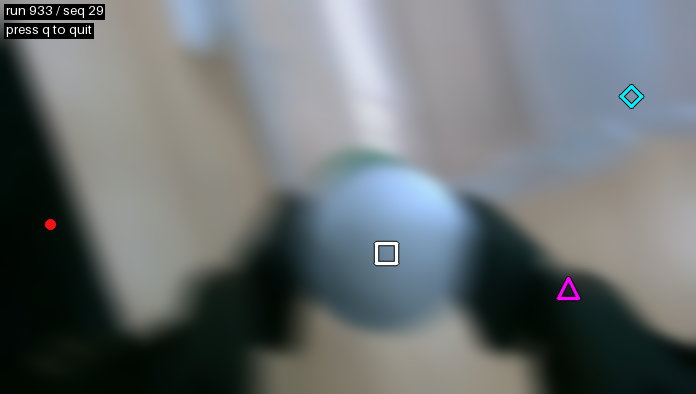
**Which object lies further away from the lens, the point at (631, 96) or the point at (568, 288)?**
the point at (631, 96)

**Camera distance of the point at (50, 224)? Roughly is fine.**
roughly 12 in

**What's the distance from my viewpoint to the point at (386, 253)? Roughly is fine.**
roughly 3 in

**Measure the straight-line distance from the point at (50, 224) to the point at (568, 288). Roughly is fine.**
roughly 15 in

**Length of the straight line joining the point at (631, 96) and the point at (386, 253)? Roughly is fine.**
roughly 12 in

